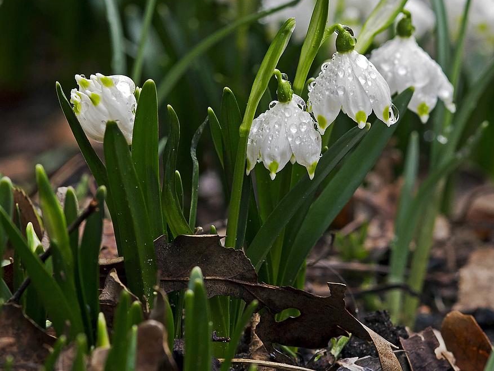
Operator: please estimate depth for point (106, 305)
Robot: Point (106, 305) sits about 20.6 cm away.
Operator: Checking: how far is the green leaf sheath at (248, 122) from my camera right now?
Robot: Close to 20.6 cm.
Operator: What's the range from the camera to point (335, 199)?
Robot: Depth: 23.8 cm.
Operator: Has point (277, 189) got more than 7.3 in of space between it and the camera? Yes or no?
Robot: yes
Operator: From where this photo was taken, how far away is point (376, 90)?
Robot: Estimated at 20.4 cm.
